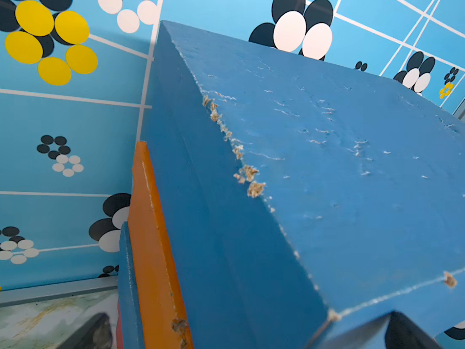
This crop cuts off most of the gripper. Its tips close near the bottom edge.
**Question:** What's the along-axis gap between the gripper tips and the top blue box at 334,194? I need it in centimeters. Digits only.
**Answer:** 4.5

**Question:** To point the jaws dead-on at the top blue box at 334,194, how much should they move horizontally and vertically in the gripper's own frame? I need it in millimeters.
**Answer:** 41 right, 21 up

